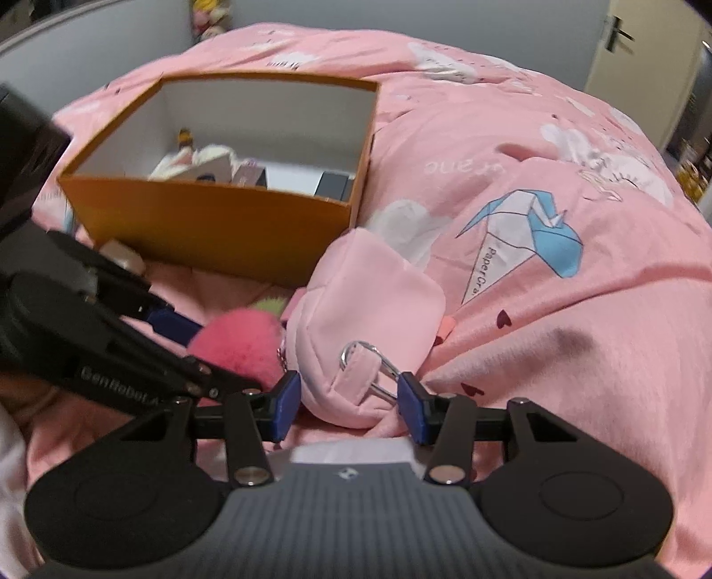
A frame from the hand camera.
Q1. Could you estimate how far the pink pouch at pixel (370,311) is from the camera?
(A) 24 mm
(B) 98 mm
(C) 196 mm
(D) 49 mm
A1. C

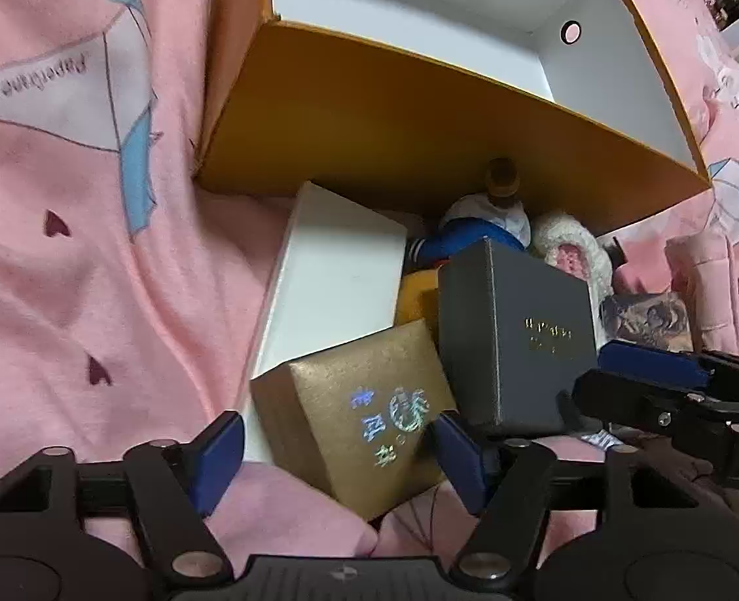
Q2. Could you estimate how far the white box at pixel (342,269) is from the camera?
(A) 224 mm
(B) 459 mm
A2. A

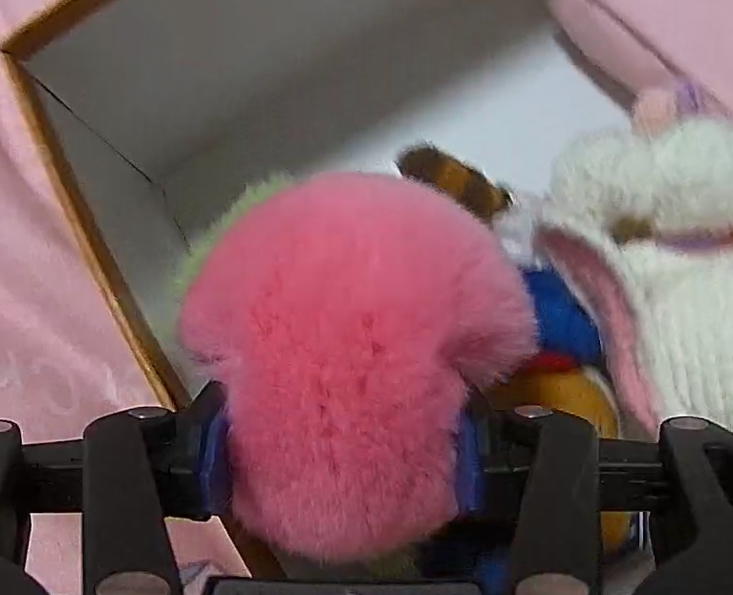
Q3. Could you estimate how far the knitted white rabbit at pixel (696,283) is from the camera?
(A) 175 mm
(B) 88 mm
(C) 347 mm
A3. A

